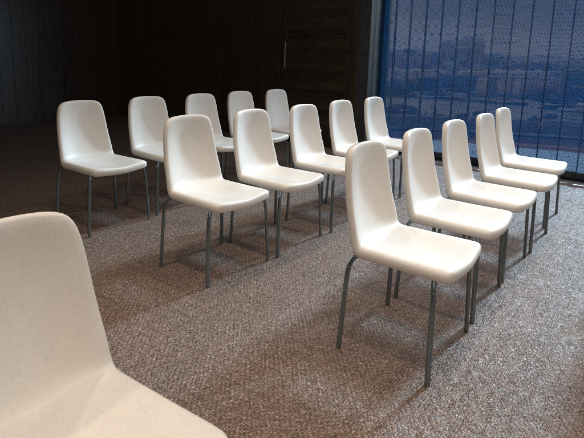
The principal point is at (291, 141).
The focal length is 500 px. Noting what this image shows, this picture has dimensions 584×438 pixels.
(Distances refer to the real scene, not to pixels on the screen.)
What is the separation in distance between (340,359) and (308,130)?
87.2 inches

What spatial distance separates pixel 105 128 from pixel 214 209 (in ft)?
5.50

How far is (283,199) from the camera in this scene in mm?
4513

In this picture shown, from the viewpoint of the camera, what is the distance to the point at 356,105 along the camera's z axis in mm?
6763

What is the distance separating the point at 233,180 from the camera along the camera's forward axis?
5.12 meters

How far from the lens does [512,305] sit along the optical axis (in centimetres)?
267

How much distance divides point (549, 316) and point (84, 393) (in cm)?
230

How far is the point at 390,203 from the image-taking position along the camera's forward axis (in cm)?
247

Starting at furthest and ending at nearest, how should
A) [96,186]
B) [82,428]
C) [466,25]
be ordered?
[466,25] > [96,186] > [82,428]

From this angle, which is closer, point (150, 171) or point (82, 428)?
point (82, 428)

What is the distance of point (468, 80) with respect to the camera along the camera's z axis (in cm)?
606

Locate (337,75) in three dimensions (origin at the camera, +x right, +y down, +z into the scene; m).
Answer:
(0.64, -0.92, 6.92)

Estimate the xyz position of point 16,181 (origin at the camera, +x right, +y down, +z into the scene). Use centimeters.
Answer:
(-266, 38, 482)

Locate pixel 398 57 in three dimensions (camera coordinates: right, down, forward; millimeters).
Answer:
(1399, -1105, 6538)

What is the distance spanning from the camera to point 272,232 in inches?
144

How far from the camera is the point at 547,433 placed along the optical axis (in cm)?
176

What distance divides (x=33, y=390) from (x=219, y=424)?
798mm

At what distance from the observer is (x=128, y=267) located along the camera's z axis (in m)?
2.99

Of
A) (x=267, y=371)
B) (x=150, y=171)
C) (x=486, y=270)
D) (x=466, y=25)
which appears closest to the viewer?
(x=267, y=371)

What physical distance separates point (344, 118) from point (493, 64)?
7.68ft

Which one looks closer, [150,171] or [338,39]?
[150,171]

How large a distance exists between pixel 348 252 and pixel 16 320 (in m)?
2.42

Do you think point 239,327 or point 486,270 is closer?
point 239,327
